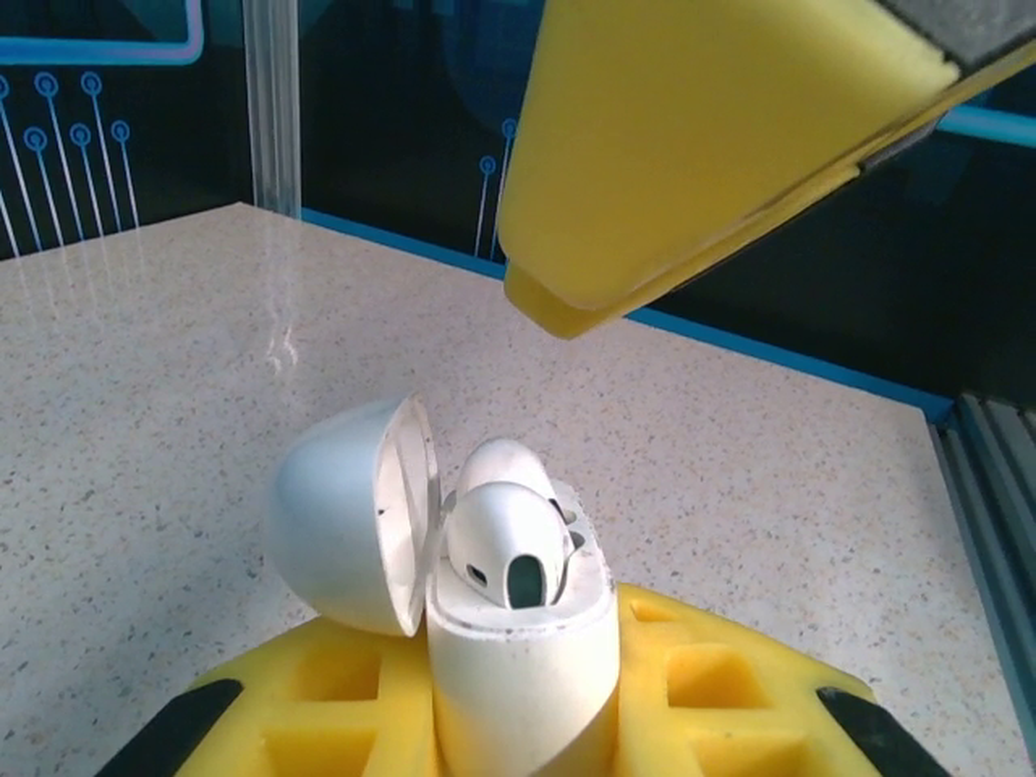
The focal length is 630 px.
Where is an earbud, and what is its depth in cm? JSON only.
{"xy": [505, 533], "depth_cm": 6.3}
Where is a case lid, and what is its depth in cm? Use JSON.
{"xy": [353, 526], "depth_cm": 5.8}
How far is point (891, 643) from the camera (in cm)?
29.1
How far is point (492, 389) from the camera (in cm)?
43.7
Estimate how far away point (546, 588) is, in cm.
6.2
